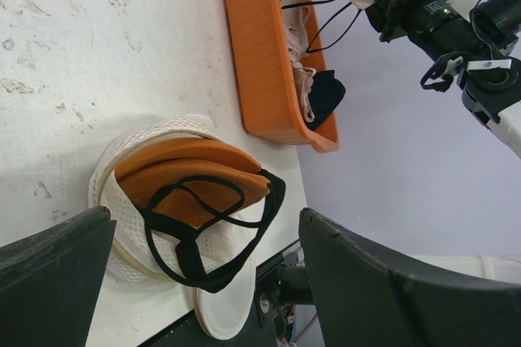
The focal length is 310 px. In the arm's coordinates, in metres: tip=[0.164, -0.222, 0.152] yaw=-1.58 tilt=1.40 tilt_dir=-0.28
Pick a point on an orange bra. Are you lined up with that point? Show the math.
Orange bra: pixel (192, 170)
Where the gripper would land if lowered straight down: (38, 239)
Offset right in the picture ≈ 0.046 m
Offset up in the picture ≈ 0.047 m
Picture right, in the arm's axes = (cos(yaw), sin(yaw)) = (cos(-1.58), sin(-1.58)) = (-0.009, -1.000)
Picture up, in the arm's axes = (-sin(yaw), cos(yaw)) = (1.000, -0.009)
Move = offset right × picture right + offset up × picture up = 0.046 × (-0.009, -1.000) + 0.047 × (1.000, -0.009) = (0.047, -0.046) m
New position = tip + move = (0.164, -0.222) + (0.047, -0.046) = (0.211, -0.268) m
Length of the move = √(0.047² + (-0.046)²) = 0.066 m
Lined up (within 0.02 m)? 0.066 ≥ 0.02, so no
